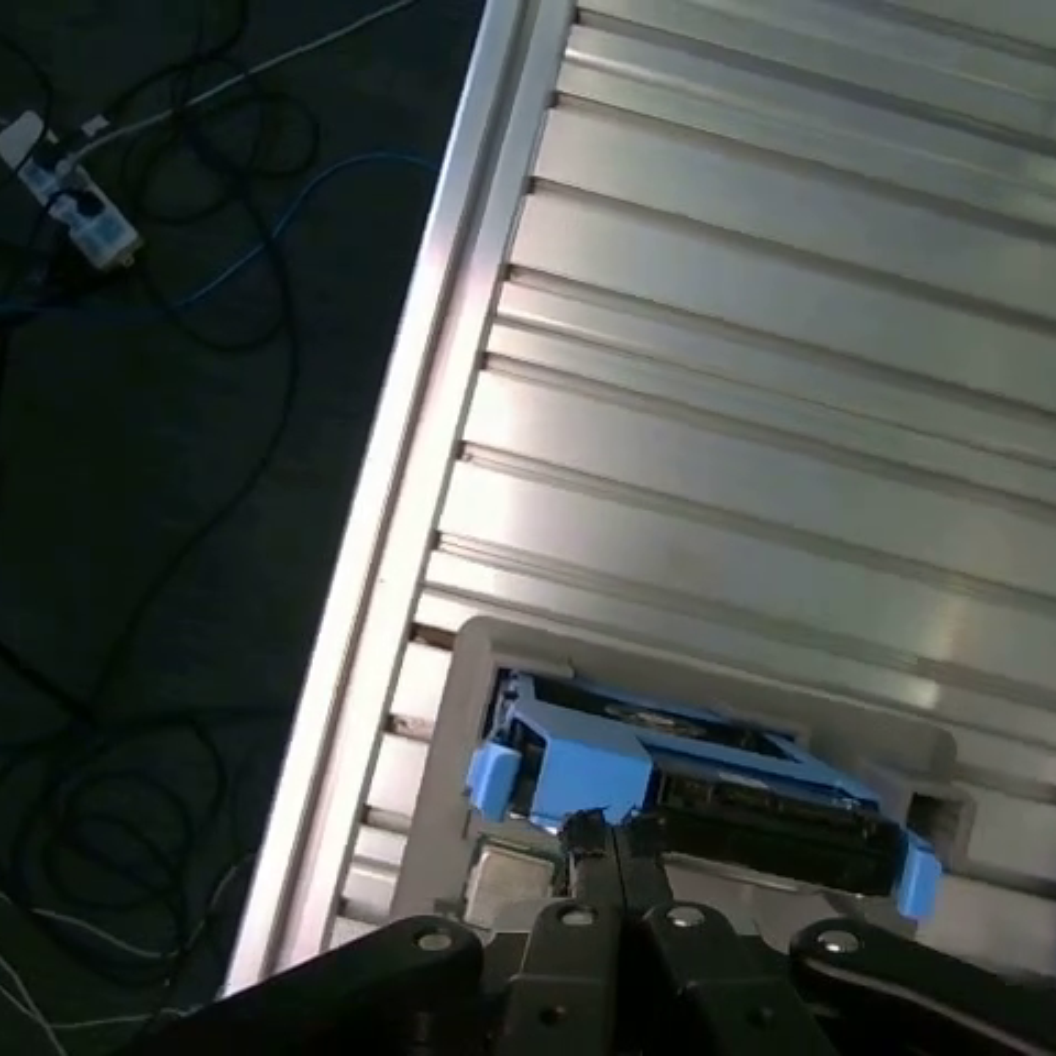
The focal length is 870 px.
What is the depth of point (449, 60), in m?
1.202
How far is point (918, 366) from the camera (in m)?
0.376
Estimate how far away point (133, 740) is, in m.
1.158
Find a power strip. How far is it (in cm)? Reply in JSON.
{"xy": [100, 232], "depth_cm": 115.3}
